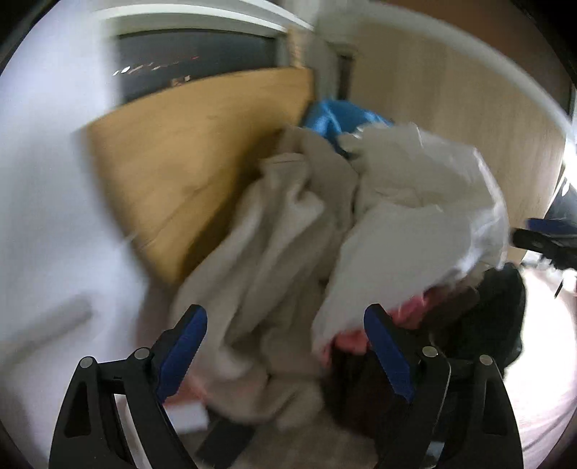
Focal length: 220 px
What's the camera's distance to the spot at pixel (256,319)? 183mm.
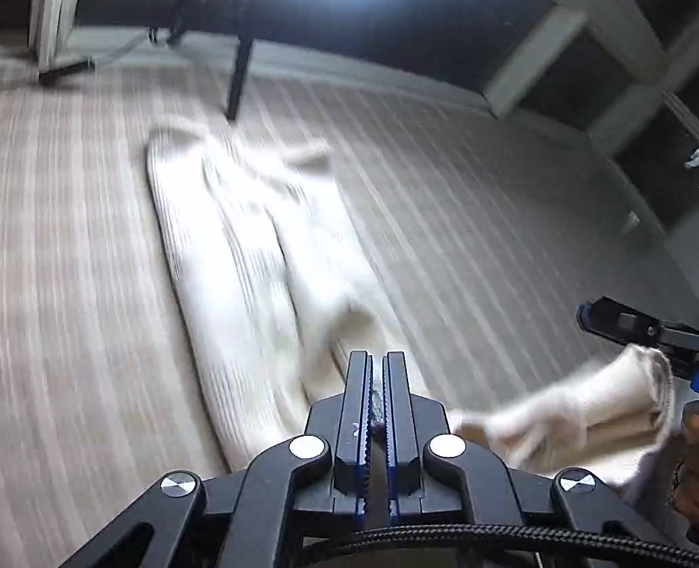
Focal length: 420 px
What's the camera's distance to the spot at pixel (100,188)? 268mm.
